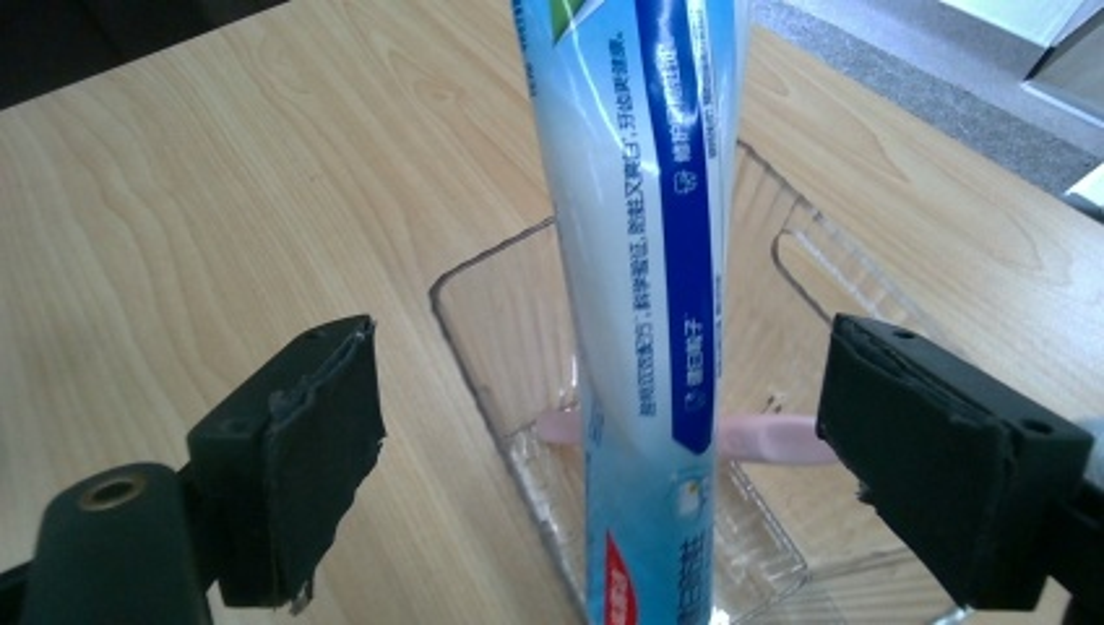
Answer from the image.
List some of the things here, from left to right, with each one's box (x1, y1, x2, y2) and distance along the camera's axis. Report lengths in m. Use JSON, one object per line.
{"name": "blue white toothpaste tube", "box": [513, 0, 750, 625], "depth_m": 0.112}
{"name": "pink plastic handle", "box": [536, 411, 838, 466], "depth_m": 0.142}

